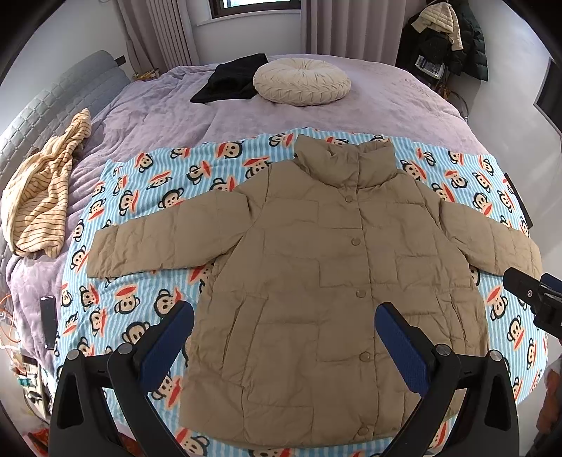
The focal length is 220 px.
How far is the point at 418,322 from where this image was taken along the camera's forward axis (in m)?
0.286

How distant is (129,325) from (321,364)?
0.383m

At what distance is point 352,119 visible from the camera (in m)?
0.598

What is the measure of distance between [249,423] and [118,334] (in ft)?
1.058

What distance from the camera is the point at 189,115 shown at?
69.4 centimetres

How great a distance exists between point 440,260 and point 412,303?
0.119 meters

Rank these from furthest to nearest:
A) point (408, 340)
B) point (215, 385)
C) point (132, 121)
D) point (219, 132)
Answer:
1. point (132, 121)
2. point (219, 132)
3. point (215, 385)
4. point (408, 340)

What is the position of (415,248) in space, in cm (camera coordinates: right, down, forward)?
(25.3, 1.5, 36.0)

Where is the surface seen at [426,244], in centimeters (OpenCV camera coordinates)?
(28.6, 0.9, 36.6)

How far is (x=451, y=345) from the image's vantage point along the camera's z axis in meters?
0.259

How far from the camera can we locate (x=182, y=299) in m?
0.378

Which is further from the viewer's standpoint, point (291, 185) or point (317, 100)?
point (317, 100)

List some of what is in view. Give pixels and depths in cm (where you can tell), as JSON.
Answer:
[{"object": "striped shirt", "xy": [39, 197]}, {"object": "round cream cushion", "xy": [302, 83], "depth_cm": 57.8}, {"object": "tan puffer jacket", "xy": [316, 281], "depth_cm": 35.3}, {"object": "purple bedspread", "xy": [158, 116], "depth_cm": 73.4}, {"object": "monkey-print blanket", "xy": [148, 197], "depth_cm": 48.7}]

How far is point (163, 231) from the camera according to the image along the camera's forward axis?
16.84 inches

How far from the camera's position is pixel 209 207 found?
43.7 cm

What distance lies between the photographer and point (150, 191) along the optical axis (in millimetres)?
493

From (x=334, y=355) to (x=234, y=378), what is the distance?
0.156 meters

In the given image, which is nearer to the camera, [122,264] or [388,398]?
[388,398]
